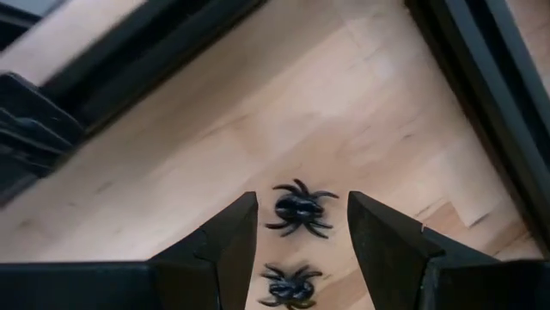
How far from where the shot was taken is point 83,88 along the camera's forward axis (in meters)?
0.095

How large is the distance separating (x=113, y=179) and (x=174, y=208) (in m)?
0.028

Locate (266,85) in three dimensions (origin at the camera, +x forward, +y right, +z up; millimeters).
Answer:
(115, -6, 28)

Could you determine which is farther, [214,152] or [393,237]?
[214,152]

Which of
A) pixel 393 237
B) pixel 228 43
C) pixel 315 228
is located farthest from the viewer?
pixel 315 228

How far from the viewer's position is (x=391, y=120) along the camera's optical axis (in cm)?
12.2

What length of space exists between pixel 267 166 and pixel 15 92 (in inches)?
3.41

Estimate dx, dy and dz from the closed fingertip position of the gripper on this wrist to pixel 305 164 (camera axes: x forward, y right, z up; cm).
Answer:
(1.4, 0.1, 1.4)

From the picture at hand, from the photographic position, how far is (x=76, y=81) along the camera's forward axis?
94 millimetres

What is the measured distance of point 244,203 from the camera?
9.3 cm

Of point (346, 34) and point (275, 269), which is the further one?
point (275, 269)

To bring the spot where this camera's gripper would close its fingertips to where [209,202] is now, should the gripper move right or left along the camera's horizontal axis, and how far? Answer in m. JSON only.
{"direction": "left", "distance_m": 0.042}

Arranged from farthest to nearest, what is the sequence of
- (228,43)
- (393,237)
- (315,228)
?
(315,228) > (228,43) > (393,237)

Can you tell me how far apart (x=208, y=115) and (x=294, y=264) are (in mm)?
81

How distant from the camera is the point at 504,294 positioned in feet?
0.132

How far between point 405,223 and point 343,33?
3.07 inches

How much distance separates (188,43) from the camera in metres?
0.100

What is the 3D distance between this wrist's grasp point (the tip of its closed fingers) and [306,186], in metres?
0.017

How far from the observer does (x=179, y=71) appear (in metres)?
0.110

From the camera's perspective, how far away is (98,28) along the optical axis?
103 millimetres

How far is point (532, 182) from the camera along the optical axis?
12.2 centimetres

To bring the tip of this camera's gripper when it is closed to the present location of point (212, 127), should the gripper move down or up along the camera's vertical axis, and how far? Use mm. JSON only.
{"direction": "up", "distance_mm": 30}

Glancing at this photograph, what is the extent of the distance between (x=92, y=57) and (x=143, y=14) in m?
0.023

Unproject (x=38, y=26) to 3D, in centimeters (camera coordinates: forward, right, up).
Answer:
(10.3, -9.1, 4.8)

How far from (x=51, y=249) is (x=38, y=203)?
22 mm

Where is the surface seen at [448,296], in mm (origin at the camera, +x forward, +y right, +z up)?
(52, 32, -27)
